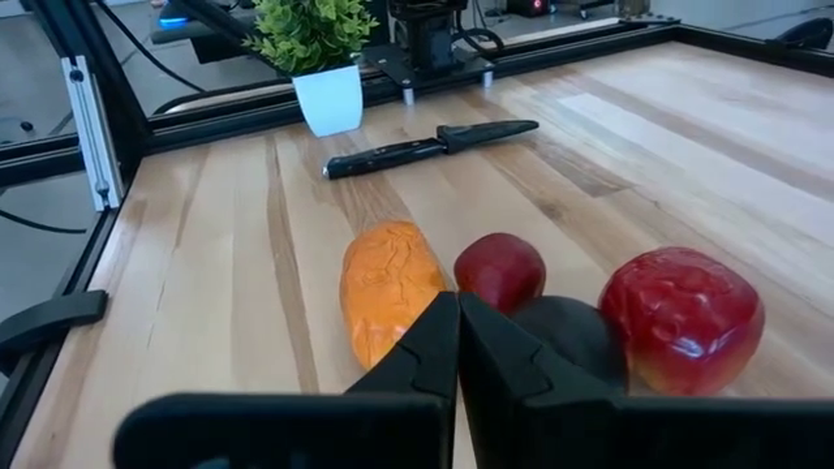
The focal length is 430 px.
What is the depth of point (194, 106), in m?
0.560
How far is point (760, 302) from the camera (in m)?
0.169
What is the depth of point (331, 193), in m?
0.359
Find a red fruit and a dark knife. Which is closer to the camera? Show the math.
Red fruit: at (684, 308), depth ≈ 16.7 cm
Dark knife: at (459, 137), depth ≈ 39.1 cm
Depths: 16.7 < 39.1
Answer: red fruit
